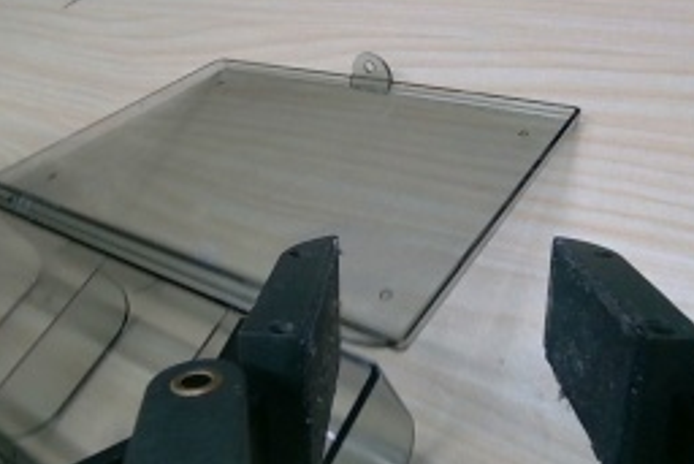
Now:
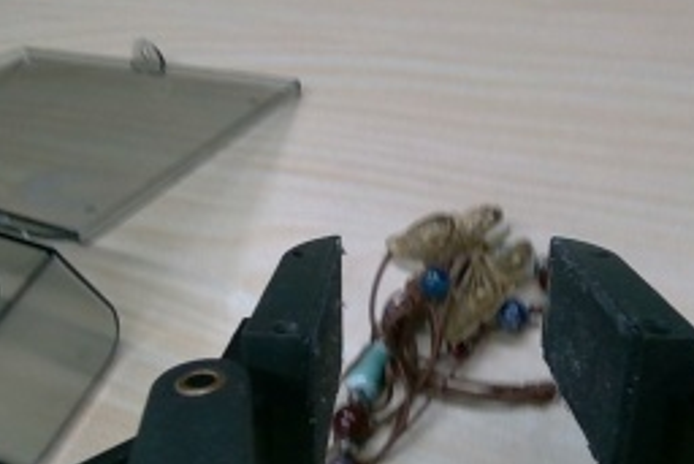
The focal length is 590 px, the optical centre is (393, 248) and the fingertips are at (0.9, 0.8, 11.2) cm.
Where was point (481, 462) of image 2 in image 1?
out of view
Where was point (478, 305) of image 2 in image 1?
out of view
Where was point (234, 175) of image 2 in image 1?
[514, 229]
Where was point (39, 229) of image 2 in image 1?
[358, 335]
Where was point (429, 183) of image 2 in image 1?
out of view
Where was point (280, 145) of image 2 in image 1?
[565, 191]
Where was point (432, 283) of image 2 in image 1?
out of view
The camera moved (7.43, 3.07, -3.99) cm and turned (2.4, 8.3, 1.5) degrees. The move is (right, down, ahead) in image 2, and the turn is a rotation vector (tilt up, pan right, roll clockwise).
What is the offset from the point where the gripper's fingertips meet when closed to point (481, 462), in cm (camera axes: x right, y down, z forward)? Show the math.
In image 1: out of view, so can't triangulate
Estimated depth ≈ 15.2 cm
Right of the camera = (x - centre x) * depth / focal length = (481 - 393) * 15.2 / 590 = 2.3 cm
Down from the camera = (y - centre y) * depth / focal length = (462 - 248) * 15.2 / 590 = 5.5 cm
From the fingertips = (right, down, depth) - fingertips = (2.3, 5.5, 15.2) - (0.9, 0.8, 11.2) = (1.4, 4.7, 4.0) cm
If I closed now, would that point be between the fingertips? no
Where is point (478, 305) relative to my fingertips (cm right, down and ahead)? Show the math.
In image 1: out of view, so can't triangulate
Estimated depth ≈ 16.7 cm
Right of the camera = (x - centre x) * depth / focal length = (478 - 393) * 16.7 / 590 = 2.4 cm
Down from the camera = (y - centre y) * depth / focal length = (305 - 248) * 16.7 / 590 = 1.6 cm
From the fingertips = (right, down, depth) - fingertips = (2.4, 1.6, 16.7) - (0.9, 0.8, 11.2) = (1.5, 0.8, 5.5) cm
If I closed now, would that point be between the fingertips? no
